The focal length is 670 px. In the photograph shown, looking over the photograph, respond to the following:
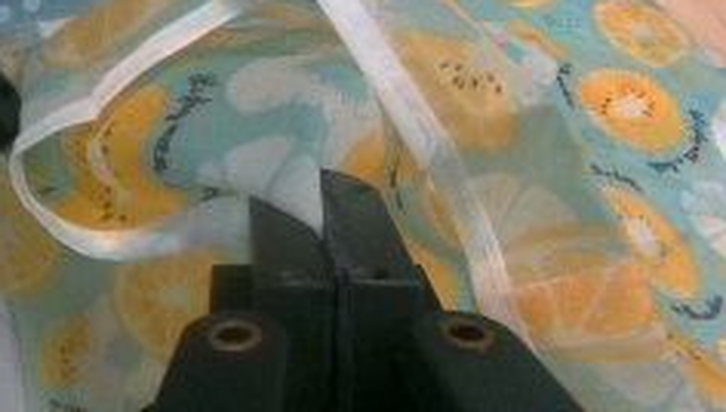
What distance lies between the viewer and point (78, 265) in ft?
0.758

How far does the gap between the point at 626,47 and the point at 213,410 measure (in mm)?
313

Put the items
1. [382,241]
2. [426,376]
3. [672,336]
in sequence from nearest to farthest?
[426,376]
[382,241]
[672,336]

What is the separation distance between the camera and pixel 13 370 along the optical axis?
222 millimetres

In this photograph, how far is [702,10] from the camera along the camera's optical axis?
0.404 m

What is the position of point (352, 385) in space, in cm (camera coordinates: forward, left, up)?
(8.0, 0.2, -2.1)

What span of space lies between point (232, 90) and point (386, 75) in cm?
3.9

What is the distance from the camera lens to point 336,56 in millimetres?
155

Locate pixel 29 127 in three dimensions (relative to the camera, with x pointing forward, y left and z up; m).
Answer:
(0.161, 0.086, 0.020)

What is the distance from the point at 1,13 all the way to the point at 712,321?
31.7 cm

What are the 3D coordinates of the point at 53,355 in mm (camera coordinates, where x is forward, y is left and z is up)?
(223, 109, -53)

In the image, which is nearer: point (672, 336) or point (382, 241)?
point (382, 241)

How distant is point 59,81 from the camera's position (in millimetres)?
166

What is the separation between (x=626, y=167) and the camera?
289mm

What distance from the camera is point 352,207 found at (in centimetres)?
10.0

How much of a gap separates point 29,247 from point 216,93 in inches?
4.76

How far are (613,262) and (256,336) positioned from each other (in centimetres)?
7.6

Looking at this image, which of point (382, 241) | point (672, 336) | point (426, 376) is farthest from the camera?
point (672, 336)

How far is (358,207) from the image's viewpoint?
10.0 cm

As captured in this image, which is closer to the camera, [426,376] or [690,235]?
[426,376]

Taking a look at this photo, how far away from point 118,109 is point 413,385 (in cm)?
11.9

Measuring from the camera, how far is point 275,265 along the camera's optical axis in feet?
0.278

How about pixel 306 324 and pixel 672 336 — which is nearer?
pixel 306 324
